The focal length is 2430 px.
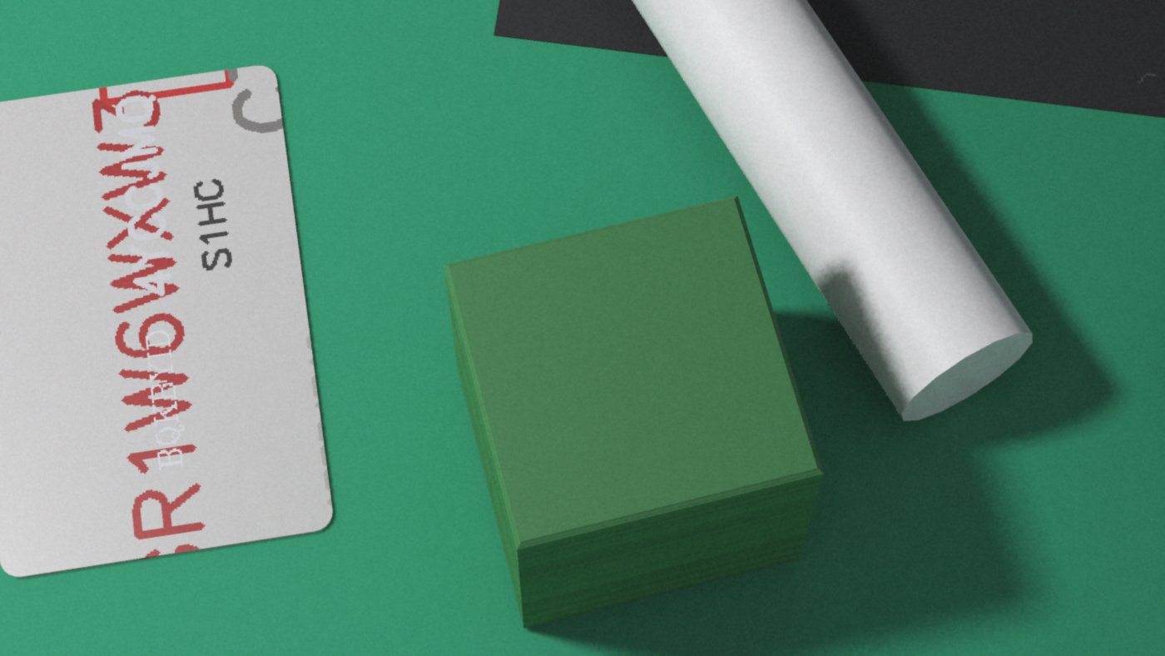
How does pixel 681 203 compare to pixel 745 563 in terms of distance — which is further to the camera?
pixel 681 203

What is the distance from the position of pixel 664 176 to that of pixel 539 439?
8.1cm

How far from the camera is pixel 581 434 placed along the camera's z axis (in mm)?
352

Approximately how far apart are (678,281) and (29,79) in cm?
13.3

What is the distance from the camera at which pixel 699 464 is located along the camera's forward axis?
351 mm

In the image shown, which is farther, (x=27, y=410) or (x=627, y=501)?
(x=27, y=410)

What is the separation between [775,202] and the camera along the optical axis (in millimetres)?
399

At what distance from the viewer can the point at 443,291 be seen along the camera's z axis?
410 millimetres

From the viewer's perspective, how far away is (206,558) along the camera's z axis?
0.393 metres

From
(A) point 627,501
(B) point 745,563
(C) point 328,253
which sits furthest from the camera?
(C) point 328,253

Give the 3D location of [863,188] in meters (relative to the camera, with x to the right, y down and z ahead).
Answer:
(0.045, -0.022, 0.389)

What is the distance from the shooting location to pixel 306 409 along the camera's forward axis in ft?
1.317

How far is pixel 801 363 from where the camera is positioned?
0.405 meters

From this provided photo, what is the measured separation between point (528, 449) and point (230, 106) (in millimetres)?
105

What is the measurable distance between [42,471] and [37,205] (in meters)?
0.048

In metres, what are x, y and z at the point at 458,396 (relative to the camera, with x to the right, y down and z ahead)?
(-0.021, 0.011, 0.403)

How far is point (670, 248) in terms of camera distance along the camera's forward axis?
1.192 ft

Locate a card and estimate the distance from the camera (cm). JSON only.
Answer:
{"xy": [152, 326], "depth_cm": 40.7}
